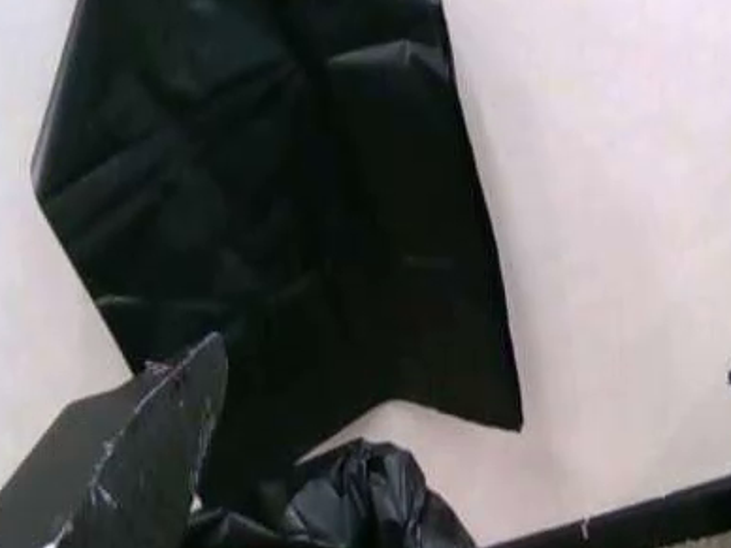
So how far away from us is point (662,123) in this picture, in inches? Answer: Approx. 16.8 inches.
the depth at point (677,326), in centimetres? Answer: Approx. 47.8 centimetres.
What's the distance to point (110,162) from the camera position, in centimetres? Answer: Approx. 42.2 centimetres.
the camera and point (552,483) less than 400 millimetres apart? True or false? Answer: False.
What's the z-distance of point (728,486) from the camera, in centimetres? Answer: Approx. 52.2 centimetres.
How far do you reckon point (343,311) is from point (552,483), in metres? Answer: Approx. 0.231 metres.
